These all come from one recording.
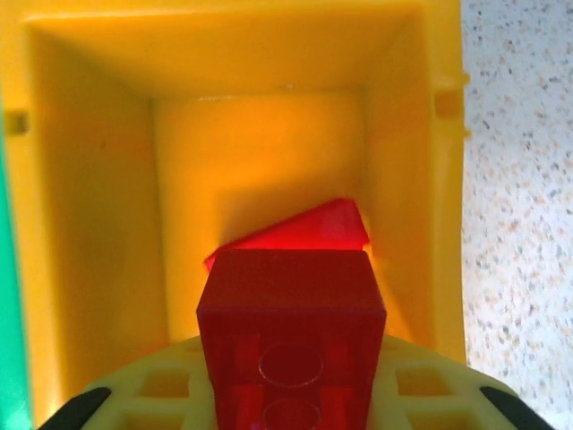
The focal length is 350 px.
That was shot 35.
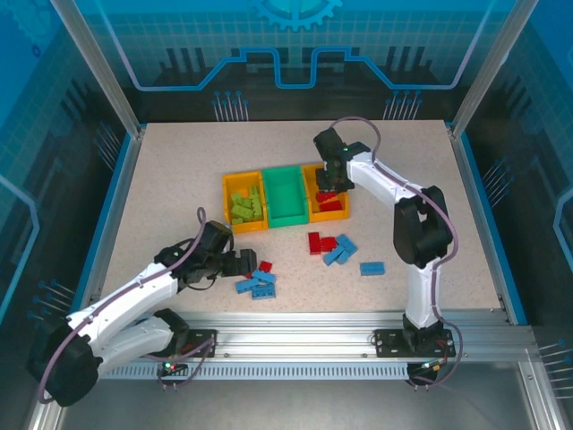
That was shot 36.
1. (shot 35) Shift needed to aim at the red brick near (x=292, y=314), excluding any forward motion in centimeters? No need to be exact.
Jog 0 cm to the left and 3 cm up.
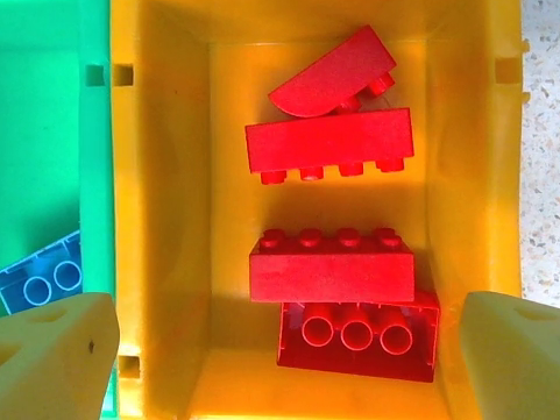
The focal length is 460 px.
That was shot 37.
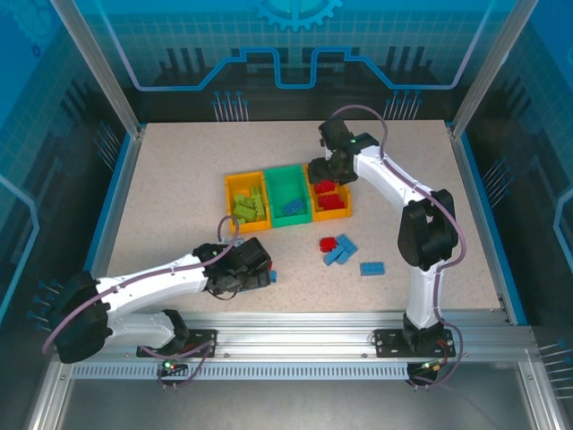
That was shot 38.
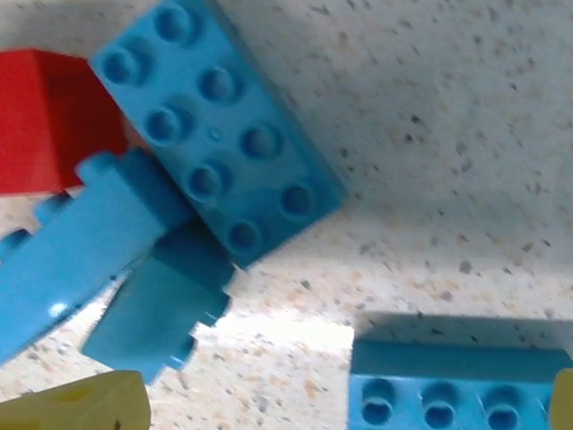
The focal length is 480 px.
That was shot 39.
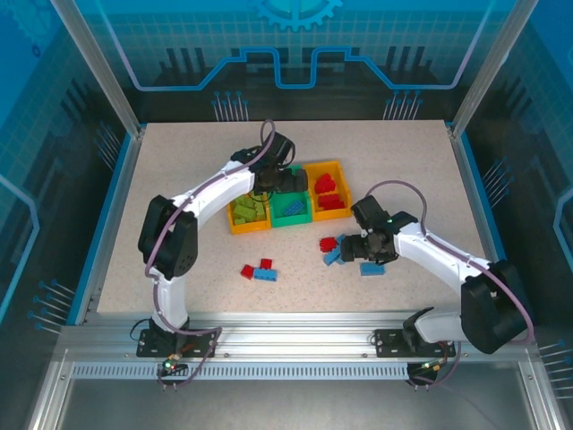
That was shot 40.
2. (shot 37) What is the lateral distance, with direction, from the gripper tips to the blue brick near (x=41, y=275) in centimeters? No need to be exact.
Probably 11 cm to the left.
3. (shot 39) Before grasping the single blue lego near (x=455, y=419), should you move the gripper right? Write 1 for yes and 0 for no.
1
